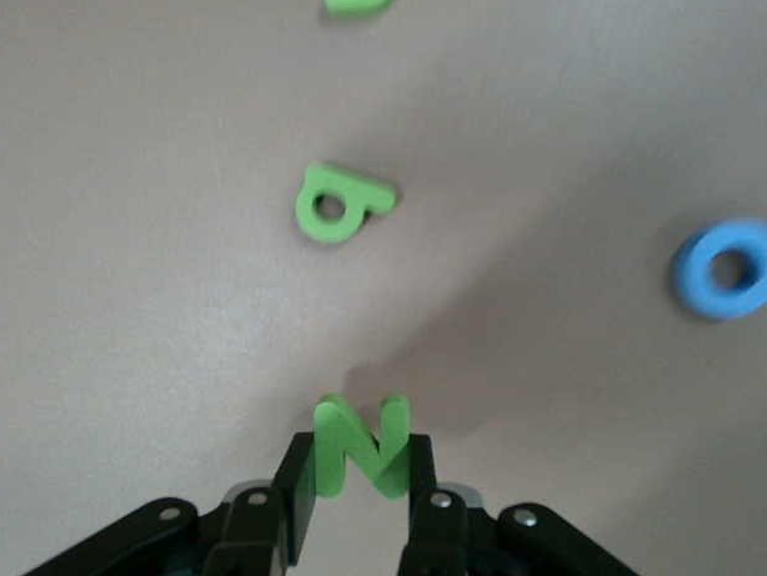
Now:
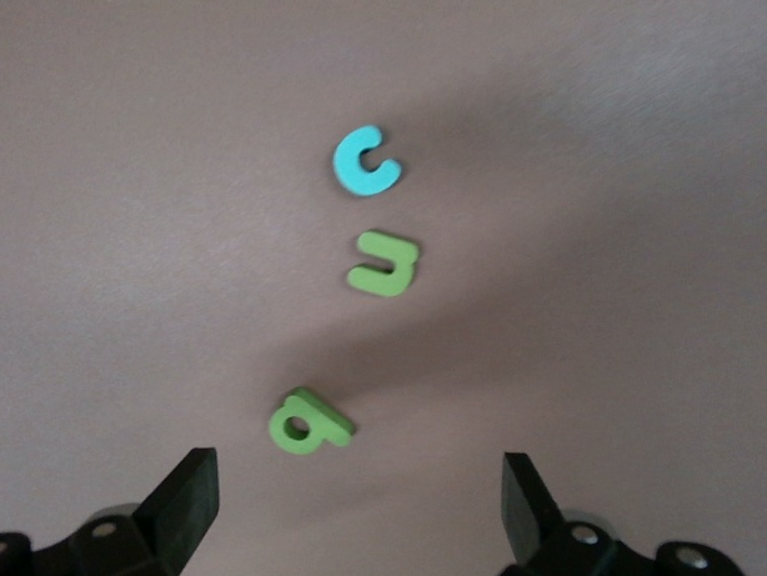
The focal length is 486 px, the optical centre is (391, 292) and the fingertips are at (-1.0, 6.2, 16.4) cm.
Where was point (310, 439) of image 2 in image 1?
[349, 216]
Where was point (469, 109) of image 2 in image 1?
out of view
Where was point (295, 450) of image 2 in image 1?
[335, 237]
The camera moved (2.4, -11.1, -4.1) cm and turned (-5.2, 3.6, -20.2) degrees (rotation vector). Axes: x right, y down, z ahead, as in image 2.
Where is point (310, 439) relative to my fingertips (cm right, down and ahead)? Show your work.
Match in image 1: (349, 216)
Lens distortion: small
Without the rotation = (349, 216) rotated by (5.2, -3.6, 20.2) degrees = (355, 155)
Disparity in y = 155 − 439 = -284 px
Pixels from centre = 155 − 292 = -137 px
Depth = (focal length × move down − pixels from centre × move ahead) ÷ disparity = (486 × (-11.1) − (-137) × (-4.1)) ÷ (-284) = (-5394.6 − 561.7) ÷ (-284) = -5956.3 ÷ (-284) = 21.0 cm
Right of the camera = (x − centre x) × depth ÷ focal length = (310 − 391) × 21.0 ÷ 486 = -3.5 cm
Down from the camera = (y − centre y) × depth ÷ focal length = (439 − 292) × 21.0 ÷ 486 = 6.4 cm
Offset = (right, down, depth) − fingertips = (-3.5, 6.4, 21.0) − (-1.0, 6.2, 16.4) = (-2.5, 0.2, 4.6) cm
Between the fingers? no
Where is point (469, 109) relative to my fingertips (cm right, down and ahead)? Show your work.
Match in image 1: out of view, so can't triangulate
Depth by eye ≈ 18.7 cm
Right of the camera = (x − centre x) × depth ÷ focal length = (469 − 391) × 18.7 ÷ 486 = 3.0 cm
Down from the camera = (y − centre y) × depth ÷ focal length = (109 − 292) × 18.7 ÷ 486 = -7.0 cm
Offset = (right, down, depth) − fingertips = (3.0, -7.0, 18.7) − (-1.0, 6.2, 16.4) = (4.0, -13.2, 2.3) cm
Between the fingers? no
